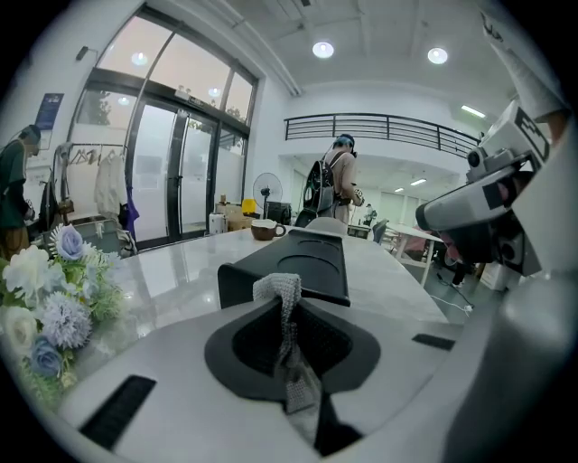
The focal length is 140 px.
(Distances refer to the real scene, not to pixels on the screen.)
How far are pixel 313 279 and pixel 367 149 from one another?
400.3 centimetres

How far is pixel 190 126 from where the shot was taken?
1.76 meters

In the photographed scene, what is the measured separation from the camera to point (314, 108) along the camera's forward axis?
329.0cm

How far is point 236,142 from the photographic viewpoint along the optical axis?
281.8 centimetres

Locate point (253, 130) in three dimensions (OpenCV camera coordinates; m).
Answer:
(-0.853, -2.526, 2.929)

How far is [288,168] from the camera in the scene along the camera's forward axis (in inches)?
179.87

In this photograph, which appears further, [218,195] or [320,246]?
[218,195]

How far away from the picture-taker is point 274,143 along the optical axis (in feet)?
11.60

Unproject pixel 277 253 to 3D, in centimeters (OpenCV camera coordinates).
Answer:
(-1.5, 3.4, 20.6)

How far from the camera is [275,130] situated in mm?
3431

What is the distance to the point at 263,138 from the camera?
3.11 m

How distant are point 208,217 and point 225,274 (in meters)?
2.95

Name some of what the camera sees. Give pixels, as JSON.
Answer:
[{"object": "grey cloth", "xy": [281, 290]}]

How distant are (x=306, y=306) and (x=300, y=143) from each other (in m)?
4.38

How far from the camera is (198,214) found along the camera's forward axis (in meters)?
2.40

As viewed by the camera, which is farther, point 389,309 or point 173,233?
point 173,233

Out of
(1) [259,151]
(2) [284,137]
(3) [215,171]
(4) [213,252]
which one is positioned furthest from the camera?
(2) [284,137]

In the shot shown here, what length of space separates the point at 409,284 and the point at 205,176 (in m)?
3.09
